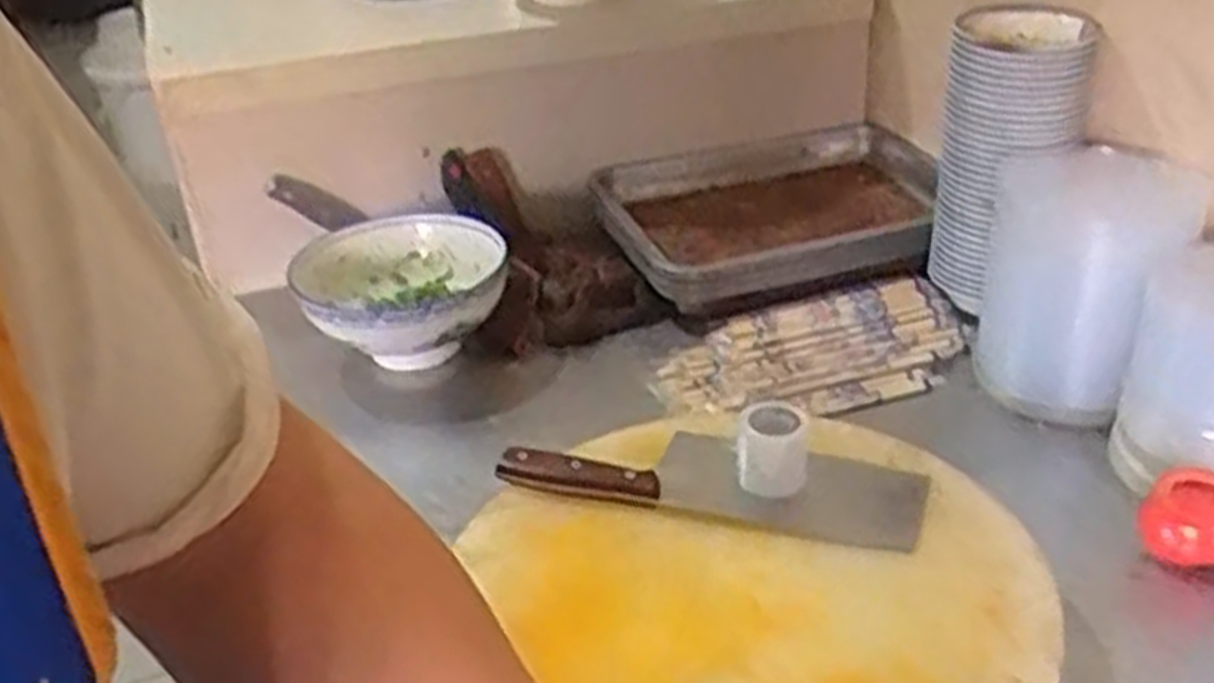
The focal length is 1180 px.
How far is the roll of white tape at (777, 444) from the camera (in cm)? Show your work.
Opposite edges: (772, 400), (772, 499)
Real size ≈ 7.3 cm
Apparent size = 499 - 400 = 99 px
Distance from the camera = focal length × real size / apparent size = 1180 × 7.3 / 99 = 87.0 cm
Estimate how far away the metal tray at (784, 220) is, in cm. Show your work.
Opposite edges: (598, 223), (934, 162)
Real size ≈ 38.2 cm
Apparent size = √((934 - 598)² + (223 - 162)²) = 341 px
Distance from the camera = focal length × real size / apparent size = 1180 × 38.2 / 341 = 132.2 cm
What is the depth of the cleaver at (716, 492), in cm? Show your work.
Opposite edges: (506, 448), (923, 524)
Real size ≈ 31.8 cm
Apparent size = √((923 - 506)² + (524 - 448)²) = 424 px
Distance from the camera = focal length × real size / apparent size = 1180 × 31.8 / 424 = 88.5 cm
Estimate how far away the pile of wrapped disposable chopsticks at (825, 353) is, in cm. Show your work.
Opposite edges: (653, 395), (962, 321)
Real size ≈ 30.3 cm
Apparent size = √((962 - 653)² + (395 - 321)²) = 318 px
Distance from the camera = focal length × real size / apparent size = 1180 × 30.3 / 318 = 112.4 cm
